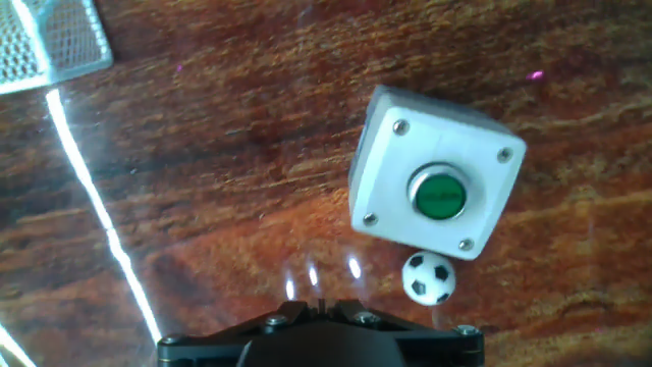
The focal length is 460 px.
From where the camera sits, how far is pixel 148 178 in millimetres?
311

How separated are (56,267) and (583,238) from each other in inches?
14.83

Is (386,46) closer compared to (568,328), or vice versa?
(386,46)

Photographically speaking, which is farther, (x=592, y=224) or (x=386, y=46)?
(x=592, y=224)

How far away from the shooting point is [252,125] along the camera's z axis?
0.974 ft

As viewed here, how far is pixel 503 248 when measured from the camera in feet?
1.067

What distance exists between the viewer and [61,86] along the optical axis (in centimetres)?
29.1

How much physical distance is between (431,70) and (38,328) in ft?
1.147

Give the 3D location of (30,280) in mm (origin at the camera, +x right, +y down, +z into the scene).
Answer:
(-222, 76, 343)

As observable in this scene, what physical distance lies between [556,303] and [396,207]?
186 mm

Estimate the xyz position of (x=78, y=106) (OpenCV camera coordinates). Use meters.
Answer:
(-0.160, -0.046, 0.295)

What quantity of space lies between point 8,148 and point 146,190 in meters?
0.093

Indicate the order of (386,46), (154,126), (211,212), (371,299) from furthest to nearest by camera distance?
(371,299) → (211,212) → (154,126) → (386,46)

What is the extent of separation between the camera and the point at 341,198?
1.030ft

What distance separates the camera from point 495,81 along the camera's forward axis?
28.4 cm

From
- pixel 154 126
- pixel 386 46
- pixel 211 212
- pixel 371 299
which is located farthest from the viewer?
pixel 371 299

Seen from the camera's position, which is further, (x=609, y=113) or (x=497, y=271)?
(x=497, y=271)

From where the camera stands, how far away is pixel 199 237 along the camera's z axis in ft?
1.071

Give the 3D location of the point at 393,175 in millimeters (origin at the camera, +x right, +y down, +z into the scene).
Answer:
(32, -2, 228)

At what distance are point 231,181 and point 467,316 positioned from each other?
0.200 meters

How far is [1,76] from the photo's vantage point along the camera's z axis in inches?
8.84

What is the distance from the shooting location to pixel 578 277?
332 mm

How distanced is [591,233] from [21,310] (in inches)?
16.60
